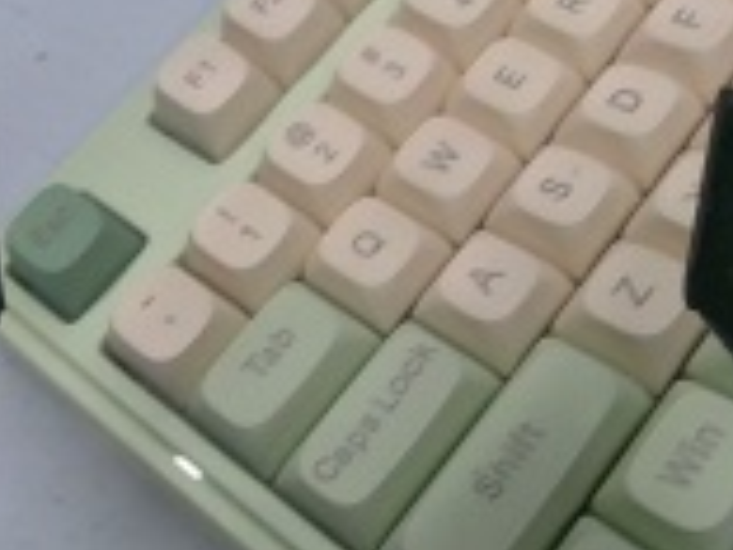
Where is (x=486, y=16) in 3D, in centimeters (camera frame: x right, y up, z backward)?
(2.0, 4.5, -17.7)

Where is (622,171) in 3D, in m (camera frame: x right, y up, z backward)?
(0.039, 0.016, -0.160)

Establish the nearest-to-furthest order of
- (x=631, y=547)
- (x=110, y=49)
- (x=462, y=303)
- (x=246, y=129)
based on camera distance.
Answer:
1. (x=631, y=547)
2. (x=462, y=303)
3. (x=246, y=129)
4. (x=110, y=49)

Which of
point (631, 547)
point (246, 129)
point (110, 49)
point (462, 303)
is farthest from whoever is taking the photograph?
point (110, 49)

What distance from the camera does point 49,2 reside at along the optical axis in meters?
0.263

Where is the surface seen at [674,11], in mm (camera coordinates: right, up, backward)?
(50, 43, -169)

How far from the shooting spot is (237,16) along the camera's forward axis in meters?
0.182

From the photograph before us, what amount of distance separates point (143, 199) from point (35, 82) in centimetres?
8.8

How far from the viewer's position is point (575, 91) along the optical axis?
17.0 centimetres

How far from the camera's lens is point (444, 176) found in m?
0.163

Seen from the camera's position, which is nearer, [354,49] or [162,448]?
[162,448]

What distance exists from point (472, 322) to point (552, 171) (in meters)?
0.028

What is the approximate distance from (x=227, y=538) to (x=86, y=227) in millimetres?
56

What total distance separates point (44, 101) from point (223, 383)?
12.2 cm

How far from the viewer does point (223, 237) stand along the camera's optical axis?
163 mm

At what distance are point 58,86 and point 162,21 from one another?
1.19 inches

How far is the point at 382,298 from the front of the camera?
157mm

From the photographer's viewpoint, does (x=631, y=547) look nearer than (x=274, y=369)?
Yes

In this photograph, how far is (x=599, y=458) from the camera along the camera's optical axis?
0.140 meters

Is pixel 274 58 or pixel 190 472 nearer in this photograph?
pixel 190 472

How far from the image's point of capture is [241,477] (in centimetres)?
15.1

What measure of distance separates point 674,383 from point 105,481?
102mm

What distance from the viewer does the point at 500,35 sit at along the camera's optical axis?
0.179 metres
